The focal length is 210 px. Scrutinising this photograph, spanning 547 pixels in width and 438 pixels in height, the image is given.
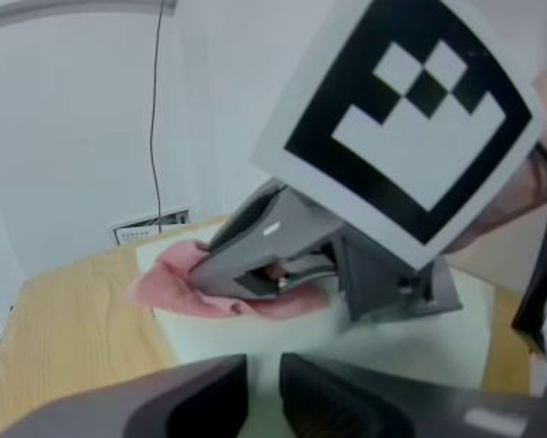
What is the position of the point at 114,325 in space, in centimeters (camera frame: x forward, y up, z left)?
(18.2, -11.4, 17.7)

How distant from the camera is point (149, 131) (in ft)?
2.08

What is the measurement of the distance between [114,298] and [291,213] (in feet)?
0.88

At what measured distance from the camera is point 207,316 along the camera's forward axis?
0.14 metres

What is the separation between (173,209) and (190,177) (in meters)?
0.13

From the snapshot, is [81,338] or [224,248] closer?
[224,248]

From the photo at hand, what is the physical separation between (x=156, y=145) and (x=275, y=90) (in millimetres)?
432

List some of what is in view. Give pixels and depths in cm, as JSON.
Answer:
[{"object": "cloth", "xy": [172, 284], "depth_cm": 13.4}, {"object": "board", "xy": [397, 340], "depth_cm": 12.1}]

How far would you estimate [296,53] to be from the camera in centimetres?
42.4

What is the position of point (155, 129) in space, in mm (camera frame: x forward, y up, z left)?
(639, 309, 387)

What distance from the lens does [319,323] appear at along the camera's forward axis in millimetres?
137

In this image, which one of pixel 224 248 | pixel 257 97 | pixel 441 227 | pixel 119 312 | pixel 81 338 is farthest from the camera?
pixel 257 97

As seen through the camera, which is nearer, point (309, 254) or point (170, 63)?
point (309, 254)

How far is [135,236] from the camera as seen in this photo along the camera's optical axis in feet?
2.15

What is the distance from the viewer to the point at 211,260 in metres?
0.14

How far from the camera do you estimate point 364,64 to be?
5.0 centimetres

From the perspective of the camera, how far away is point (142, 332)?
0.18 m

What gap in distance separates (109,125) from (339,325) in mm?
785
